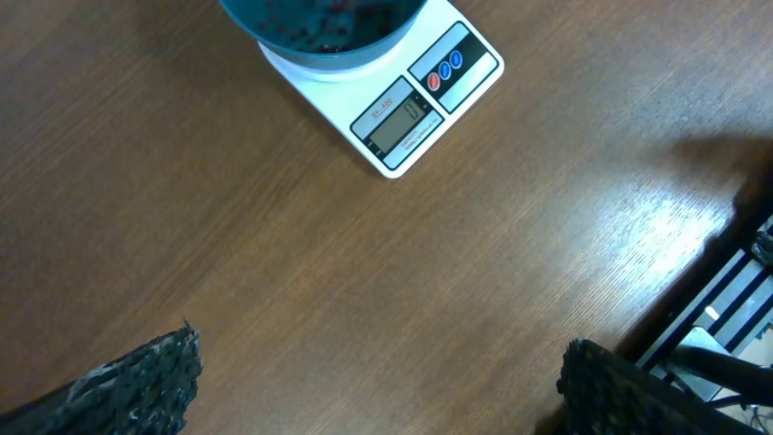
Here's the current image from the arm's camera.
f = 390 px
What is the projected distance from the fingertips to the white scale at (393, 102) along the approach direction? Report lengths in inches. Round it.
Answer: 11 inches.
